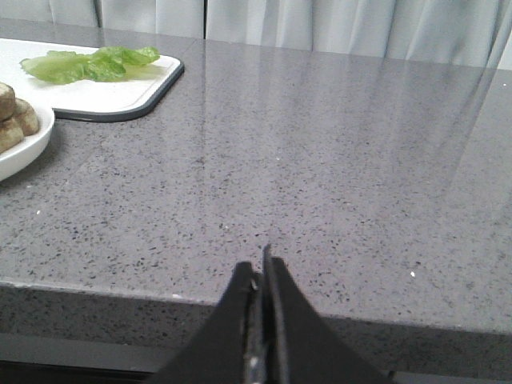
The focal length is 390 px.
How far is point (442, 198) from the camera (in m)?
0.305
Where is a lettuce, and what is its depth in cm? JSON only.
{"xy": [62, 67], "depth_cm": 43.4}
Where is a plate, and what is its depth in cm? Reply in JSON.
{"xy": [17, 158], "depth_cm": 26.3}
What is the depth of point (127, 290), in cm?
19.6
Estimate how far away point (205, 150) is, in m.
0.339
